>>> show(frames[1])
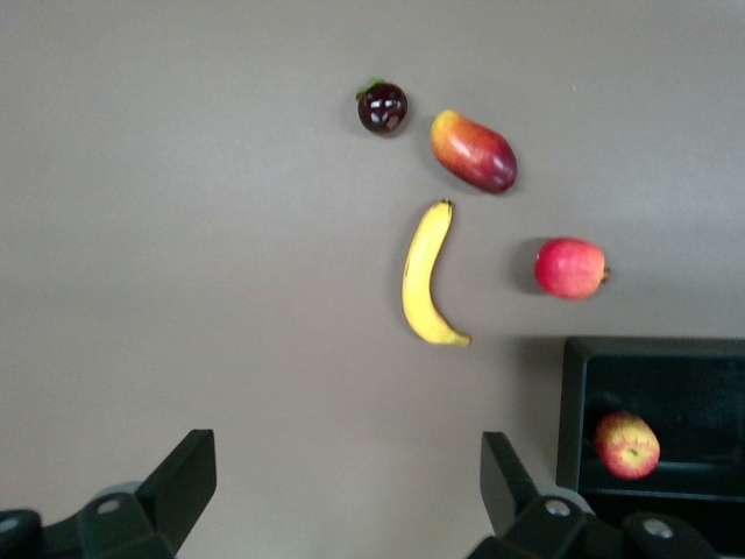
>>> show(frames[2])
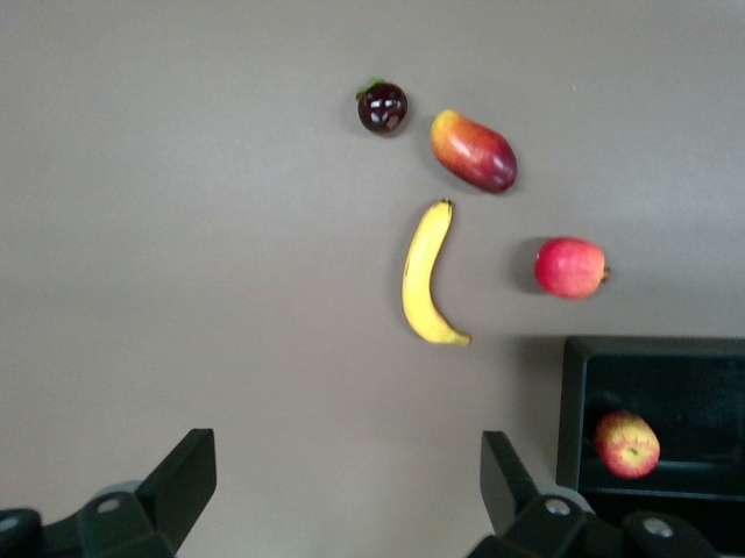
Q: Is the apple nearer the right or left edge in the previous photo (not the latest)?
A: right
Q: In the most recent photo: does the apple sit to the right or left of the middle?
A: right
